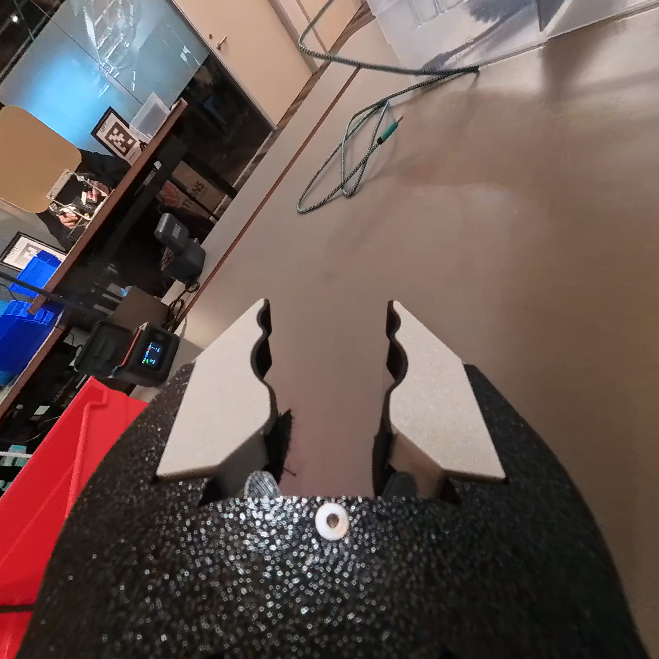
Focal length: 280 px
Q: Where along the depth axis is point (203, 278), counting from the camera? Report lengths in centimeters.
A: Its depth is about 47.4 centimetres.
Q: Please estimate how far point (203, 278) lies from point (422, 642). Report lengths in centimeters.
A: Straight line: 50.9 centimetres.
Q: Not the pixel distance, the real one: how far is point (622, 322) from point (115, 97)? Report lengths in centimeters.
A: It's about 411.7 centimetres.
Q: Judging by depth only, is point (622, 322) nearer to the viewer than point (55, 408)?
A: yep
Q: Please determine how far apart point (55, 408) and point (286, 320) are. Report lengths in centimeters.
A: Around 248.7 centimetres.
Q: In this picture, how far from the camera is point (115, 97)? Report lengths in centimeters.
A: The depth is 271.9 centimetres.
